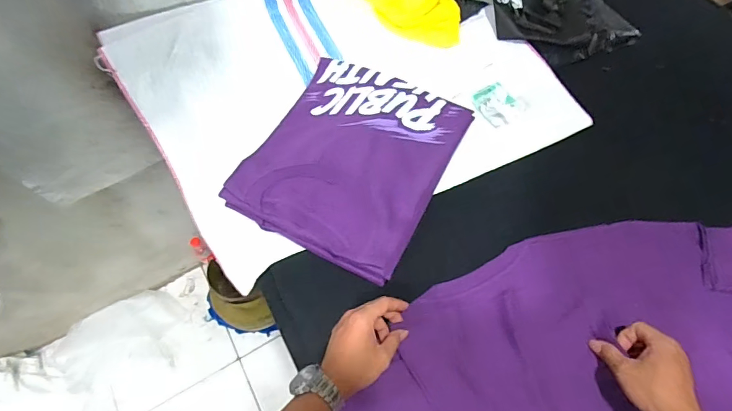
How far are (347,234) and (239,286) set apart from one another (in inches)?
10.42

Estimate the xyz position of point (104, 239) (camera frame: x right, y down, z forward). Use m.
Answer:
(-0.720, 0.095, 1.177)

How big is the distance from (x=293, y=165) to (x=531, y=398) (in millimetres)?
466

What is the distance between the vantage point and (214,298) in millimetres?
1259

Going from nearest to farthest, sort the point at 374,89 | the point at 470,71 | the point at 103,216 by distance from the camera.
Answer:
the point at 374,89
the point at 470,71
the point at 103,216

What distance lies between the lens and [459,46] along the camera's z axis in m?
0.819

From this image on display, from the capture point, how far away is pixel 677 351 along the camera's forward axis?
0.482 meters

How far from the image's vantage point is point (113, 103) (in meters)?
0.875

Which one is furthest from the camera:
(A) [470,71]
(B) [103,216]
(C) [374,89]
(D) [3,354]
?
(D) [3,354]

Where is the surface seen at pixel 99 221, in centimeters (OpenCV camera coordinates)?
(-69.4, 4.3, 111.3)

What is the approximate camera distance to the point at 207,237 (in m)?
0.771

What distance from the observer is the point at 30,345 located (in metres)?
1.372

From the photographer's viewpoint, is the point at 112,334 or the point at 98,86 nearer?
the point at 98,86

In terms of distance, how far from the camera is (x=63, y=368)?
1339mm

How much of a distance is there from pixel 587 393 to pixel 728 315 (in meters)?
0.234

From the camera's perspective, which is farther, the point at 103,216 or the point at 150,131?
the point at 103,216

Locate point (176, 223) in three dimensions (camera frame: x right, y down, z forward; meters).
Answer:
(-0.562, 0.052, 1.264)

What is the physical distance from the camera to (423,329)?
23.41 inches

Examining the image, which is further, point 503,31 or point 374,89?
point 503,31

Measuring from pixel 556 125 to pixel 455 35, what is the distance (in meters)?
0.261

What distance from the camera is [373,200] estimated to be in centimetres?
63.4

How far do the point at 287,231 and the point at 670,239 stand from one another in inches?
22.54

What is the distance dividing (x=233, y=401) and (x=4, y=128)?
1003 millimetres
